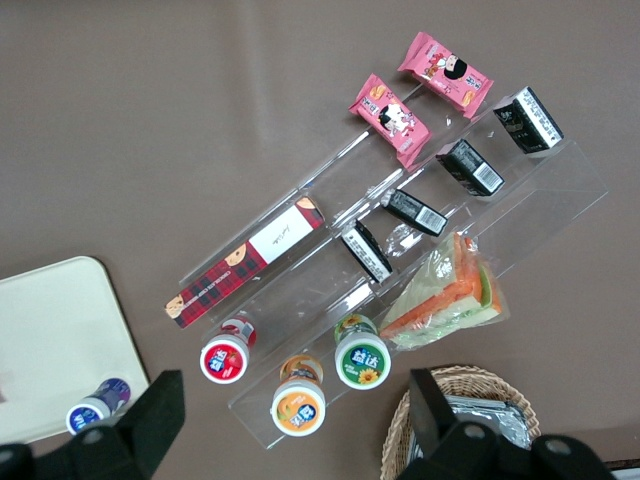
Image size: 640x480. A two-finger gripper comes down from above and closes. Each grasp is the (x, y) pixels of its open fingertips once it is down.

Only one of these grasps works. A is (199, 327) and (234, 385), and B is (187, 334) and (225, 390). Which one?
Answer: A

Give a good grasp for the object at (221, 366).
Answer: [[201, 335], [256, 365]]

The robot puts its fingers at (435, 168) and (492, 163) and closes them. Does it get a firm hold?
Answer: Yes

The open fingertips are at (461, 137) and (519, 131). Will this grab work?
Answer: No

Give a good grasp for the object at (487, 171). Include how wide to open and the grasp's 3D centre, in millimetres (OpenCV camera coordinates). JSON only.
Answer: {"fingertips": [[449, 137], [484, 200]], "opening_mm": 89, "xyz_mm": [177, -88, 475]}

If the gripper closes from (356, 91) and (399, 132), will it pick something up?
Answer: No

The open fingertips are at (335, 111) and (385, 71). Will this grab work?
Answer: No

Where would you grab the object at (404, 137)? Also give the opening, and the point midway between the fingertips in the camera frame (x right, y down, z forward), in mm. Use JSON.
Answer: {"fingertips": [[370, 142], [408, 104]], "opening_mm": 74, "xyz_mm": [92, -165, 542]}

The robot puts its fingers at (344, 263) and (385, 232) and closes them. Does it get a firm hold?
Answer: Yes

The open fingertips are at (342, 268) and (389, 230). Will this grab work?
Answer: Yes

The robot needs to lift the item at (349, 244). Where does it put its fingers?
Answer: [[348, 262], [382, 236]]

